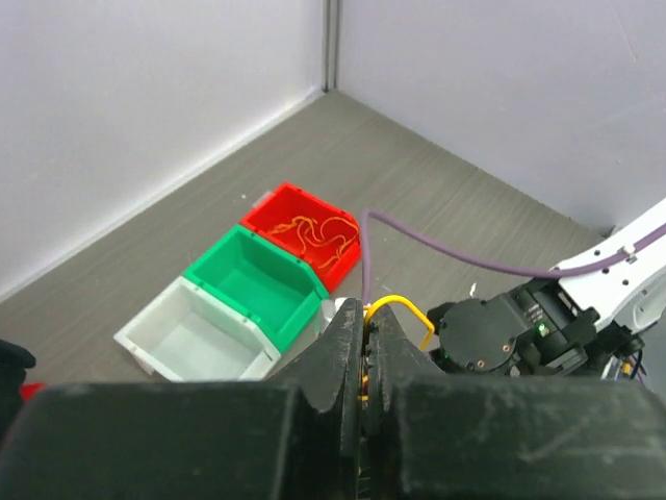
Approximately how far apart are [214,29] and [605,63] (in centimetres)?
65.3

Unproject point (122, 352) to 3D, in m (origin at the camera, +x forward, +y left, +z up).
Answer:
(0.679, 0.305, -0.150)

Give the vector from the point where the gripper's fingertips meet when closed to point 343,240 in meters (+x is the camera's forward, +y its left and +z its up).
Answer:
(0.628, -0.010, 0.036)

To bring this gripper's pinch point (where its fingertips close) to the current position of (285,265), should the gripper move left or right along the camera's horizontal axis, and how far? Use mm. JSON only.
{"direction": "left", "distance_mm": 82}

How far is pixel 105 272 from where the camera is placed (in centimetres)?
76.3

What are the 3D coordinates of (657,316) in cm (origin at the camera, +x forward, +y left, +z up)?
(53.9, -41.6, -8.5)

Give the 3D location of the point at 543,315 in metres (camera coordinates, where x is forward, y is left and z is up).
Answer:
(0.369, -0.180, -0.055)

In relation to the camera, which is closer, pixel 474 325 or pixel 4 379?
pixel 474 325

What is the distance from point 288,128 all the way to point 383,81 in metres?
0.239

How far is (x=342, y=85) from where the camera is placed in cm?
110.2

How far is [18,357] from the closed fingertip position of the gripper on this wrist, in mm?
483

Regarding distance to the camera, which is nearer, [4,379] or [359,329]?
[359,329]

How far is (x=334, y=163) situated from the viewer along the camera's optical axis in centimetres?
94.3

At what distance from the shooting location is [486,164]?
951 millimetres

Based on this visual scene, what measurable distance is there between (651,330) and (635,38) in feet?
1.548

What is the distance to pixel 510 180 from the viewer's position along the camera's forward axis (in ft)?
3.050

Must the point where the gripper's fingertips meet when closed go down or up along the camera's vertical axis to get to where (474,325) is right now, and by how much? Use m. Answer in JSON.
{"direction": "down", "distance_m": 0.038}

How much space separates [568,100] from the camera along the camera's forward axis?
76.3cm

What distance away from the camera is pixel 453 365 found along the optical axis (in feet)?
1.058

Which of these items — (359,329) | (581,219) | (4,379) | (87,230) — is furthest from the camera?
(581,219)

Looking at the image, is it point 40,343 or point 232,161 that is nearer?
point 40,343

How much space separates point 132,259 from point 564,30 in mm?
807

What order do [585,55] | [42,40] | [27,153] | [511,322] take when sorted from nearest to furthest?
[511,322] → [42,40] → [27,153] → [585,55]

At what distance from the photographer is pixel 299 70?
1021 millimetres

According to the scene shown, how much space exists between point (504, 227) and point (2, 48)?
2.638 ft

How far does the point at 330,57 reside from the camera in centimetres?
105.7

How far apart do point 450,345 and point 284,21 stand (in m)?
0.805
